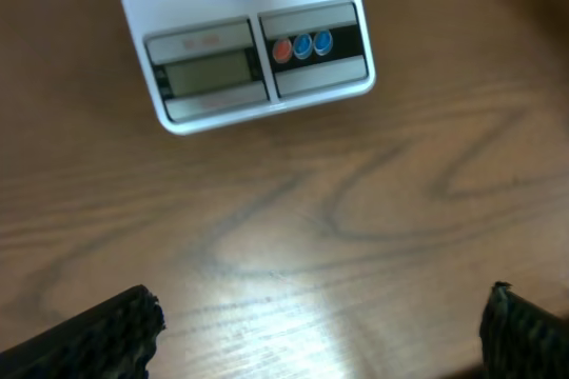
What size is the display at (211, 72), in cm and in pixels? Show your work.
True size: about 5.2 cm
Edges: (169, 81), (248, 66)
Size in the image = sqrt((248 - 169)^2 + (81 - 66)^2) = 80 px
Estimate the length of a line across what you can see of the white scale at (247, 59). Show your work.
True size: about 15.1 cm
Edges: (142, 69), (366, 27)
Size in the image = sqrt((366 - 142)^2 + (69 - 27)^2) = 228 px
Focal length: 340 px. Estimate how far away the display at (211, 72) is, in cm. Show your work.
Distance from the camera = focal length * true size / size in the image = 340 * 5.2 / 80 = 22.1 cm
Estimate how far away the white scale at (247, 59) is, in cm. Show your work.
Distance from the camera = focal length * true size / size in the image = 340 * 15.1 / 228 = 22.5 cm
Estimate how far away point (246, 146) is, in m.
0.246
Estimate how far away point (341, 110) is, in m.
0.258
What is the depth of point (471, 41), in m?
0.276
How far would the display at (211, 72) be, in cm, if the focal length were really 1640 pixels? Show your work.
Distance from the camera = focal length * true size / size in the image = 1640 * 5.2 / 80 = 106.6 cm
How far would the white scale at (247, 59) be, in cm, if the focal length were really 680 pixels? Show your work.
Distance from the camera = focal length * true size / size in the image = 680 * 15.1 / 228 = 45.0 cm
